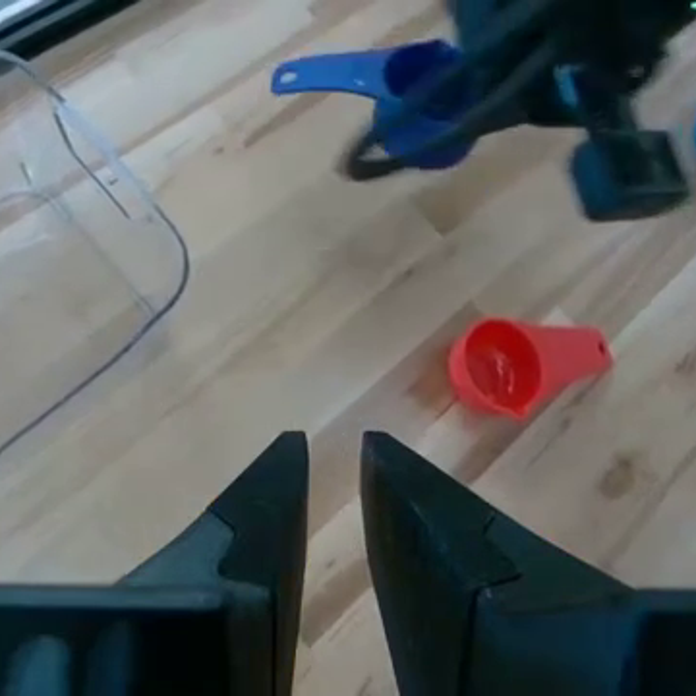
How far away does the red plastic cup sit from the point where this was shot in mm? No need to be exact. It's about 409 millimeters away.
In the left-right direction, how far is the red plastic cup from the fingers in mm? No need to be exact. For the red plastic cup: 142 millimeters right.
